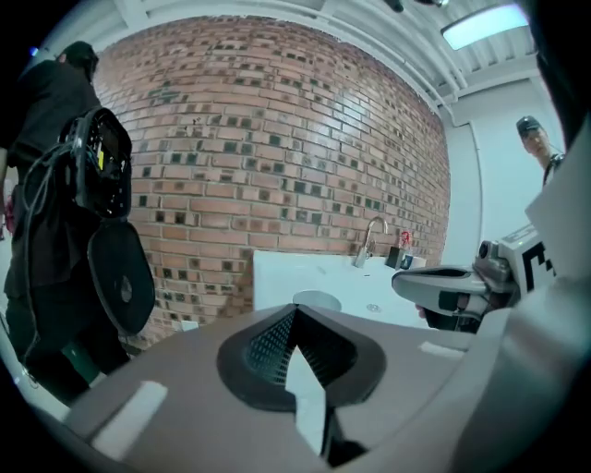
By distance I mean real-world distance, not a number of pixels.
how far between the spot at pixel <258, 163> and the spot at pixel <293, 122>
25.4 cm
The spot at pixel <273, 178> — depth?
53.9 cm
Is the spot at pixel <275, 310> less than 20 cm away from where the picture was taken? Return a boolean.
true
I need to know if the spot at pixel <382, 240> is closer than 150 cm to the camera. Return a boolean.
true
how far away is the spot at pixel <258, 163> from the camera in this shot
51.3 cm
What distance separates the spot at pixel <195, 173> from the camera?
45.2 cm
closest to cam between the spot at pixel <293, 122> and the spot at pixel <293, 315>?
the spot at pixel <293, 315>
